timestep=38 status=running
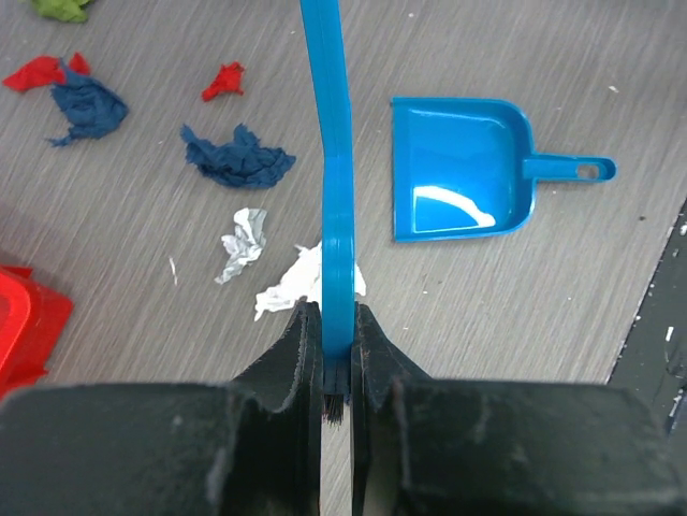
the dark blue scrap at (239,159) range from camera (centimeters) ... 32.8
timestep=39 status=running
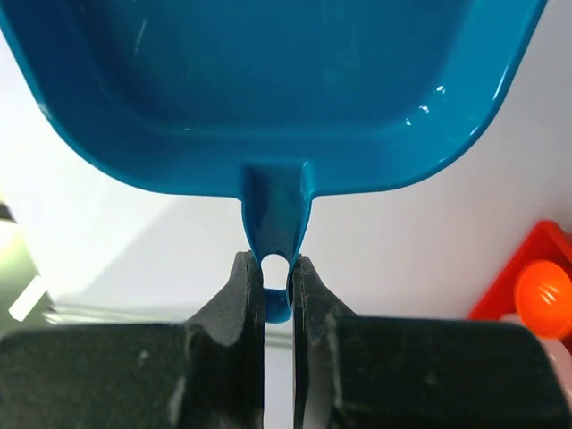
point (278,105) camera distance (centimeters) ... 11.0
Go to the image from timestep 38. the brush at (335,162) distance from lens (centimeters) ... 10.8
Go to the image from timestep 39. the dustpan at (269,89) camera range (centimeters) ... 10.7
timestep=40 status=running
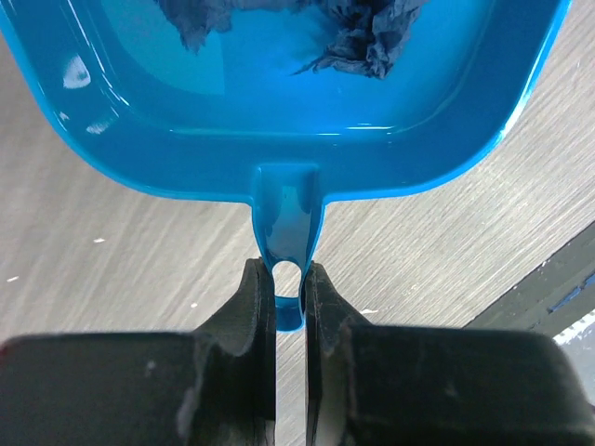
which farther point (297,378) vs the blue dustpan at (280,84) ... point (297,378)
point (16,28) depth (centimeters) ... 7.7
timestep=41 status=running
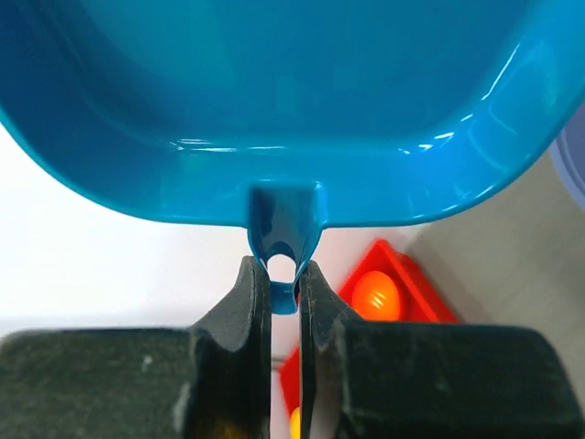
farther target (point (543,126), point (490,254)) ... point (490,254)
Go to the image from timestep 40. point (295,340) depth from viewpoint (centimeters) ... 28.2
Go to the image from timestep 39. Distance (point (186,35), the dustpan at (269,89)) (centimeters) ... 2.8
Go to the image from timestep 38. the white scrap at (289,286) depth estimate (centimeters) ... 33.8
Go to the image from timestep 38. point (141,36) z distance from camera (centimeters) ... 37.3
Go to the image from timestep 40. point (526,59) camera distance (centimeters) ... 8.3
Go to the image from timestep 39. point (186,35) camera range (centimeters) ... 9.8
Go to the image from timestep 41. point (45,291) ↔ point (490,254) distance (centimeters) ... 69.8
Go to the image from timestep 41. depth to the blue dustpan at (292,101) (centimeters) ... 9.5
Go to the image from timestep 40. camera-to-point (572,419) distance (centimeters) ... 3.0
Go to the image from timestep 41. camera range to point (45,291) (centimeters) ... 57.2
